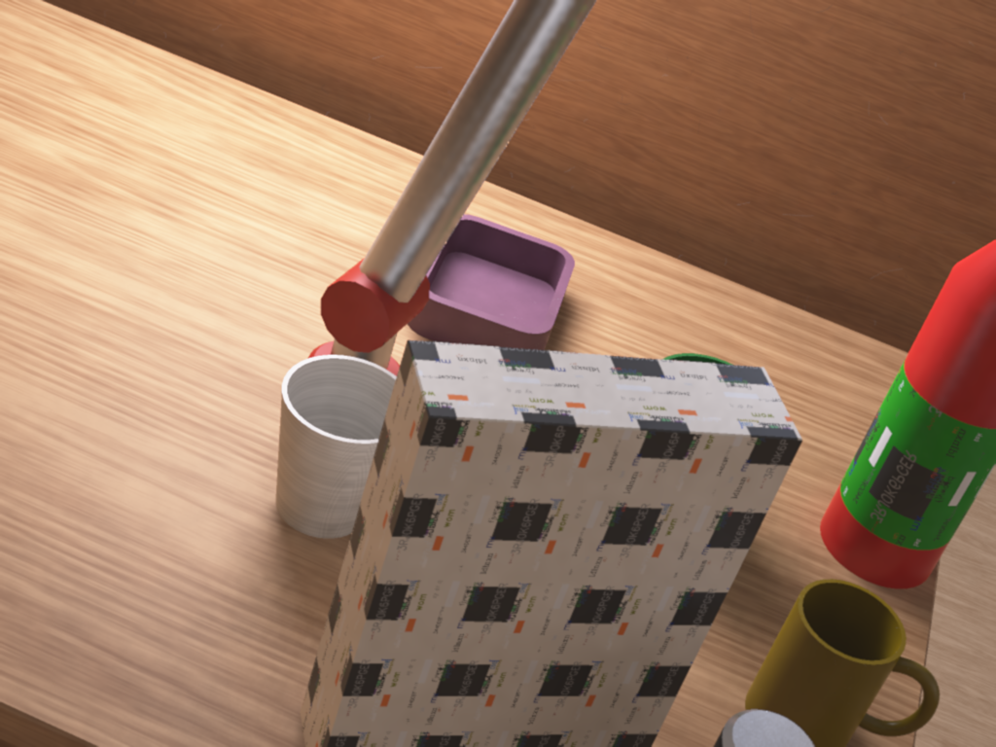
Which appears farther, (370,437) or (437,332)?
(437,332)

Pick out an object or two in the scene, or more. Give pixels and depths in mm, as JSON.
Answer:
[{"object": "box", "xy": [542, 547], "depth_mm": 805}, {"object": "tray", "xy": [494, 288], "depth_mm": 1334}]

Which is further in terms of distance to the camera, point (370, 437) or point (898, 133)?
point (898, 133)

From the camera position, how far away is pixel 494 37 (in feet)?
3.182

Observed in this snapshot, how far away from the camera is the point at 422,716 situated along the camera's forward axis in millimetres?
872

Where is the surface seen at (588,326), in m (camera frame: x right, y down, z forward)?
(0.075, -0.039, 1.332)

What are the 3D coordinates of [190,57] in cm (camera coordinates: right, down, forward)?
(-30.0, -30.7, 156.9)

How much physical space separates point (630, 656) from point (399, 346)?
0.430 metres

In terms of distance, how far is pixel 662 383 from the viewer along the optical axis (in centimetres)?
80.1

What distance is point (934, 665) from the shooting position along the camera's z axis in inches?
91.92

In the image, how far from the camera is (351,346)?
1.104 metres

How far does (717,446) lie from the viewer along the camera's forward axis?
2.579ft

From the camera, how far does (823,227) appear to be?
1.456 metres

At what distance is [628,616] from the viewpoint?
0.855 m

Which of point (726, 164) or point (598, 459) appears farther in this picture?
point (726, 164)

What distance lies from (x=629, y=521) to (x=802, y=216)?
2.350 feet

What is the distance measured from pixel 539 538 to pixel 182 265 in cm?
54.8

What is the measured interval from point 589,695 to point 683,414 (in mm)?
195
